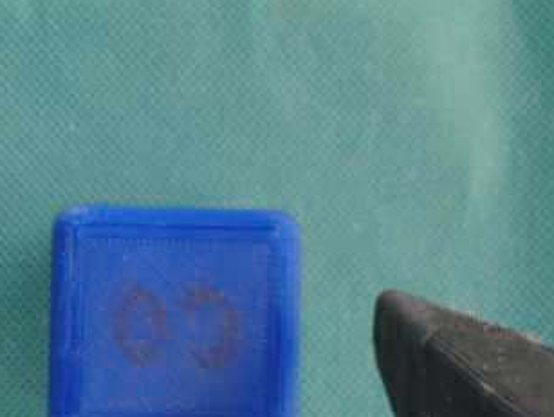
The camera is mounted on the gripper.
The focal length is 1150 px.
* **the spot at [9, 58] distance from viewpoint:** 0.220 meters
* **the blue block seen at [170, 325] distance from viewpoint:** 0.177 meters
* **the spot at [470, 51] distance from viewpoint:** 0.231 meters
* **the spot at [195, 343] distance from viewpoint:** 0.177 meters
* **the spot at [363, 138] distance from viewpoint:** 0.227 meters
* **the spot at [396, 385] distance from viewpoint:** 0.155 meters
